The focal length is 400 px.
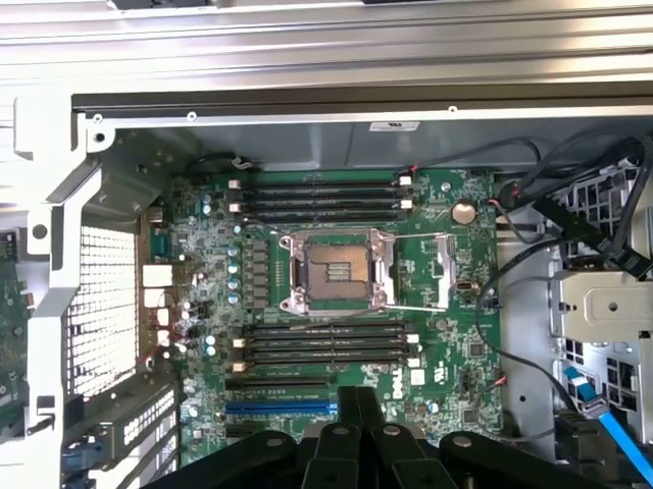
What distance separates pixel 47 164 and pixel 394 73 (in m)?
0.299

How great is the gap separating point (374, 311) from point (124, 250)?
0.689 ft

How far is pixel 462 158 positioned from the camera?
0.323 meters

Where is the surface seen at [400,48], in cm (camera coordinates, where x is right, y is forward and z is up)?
(7.2, 38.3, 19.3)

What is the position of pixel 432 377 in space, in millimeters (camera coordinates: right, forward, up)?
(94, 354, -114)

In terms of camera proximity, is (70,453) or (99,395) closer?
(70,453)

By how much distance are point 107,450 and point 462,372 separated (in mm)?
278

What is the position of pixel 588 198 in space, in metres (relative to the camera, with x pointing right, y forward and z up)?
(0.216, 0.327, 0.042)

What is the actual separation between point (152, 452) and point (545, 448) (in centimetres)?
33.4

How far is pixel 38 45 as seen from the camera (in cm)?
38.7

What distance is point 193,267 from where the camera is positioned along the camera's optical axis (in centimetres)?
35.9

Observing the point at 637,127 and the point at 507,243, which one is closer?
the point at 637,127

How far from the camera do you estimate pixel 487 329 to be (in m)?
0.355

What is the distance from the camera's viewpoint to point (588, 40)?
0.379m

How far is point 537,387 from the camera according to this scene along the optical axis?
36.4 centimetres

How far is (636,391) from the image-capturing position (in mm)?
278

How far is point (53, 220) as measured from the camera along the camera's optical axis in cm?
22.4

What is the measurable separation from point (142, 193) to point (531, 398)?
14.70 inches

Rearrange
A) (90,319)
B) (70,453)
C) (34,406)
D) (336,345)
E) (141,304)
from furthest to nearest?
1. (336,345)
2. (141,304)
3. (90,319)
4. (70,453)
5. (34,406)

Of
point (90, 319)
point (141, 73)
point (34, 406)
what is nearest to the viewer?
point (34, 406)

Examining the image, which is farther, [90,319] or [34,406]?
[90,319]

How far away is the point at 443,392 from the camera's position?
0.353 m

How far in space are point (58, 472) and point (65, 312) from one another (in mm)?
81
